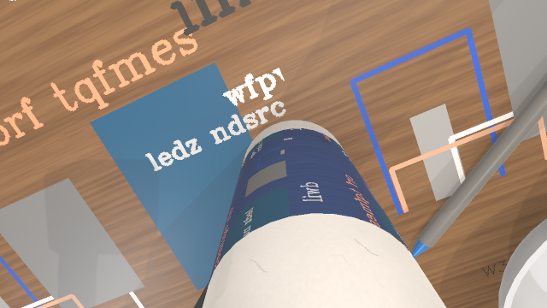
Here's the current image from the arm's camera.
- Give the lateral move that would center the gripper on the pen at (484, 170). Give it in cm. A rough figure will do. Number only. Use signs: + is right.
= 8
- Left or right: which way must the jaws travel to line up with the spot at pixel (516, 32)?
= right
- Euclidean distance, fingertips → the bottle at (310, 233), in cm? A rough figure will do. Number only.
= 11
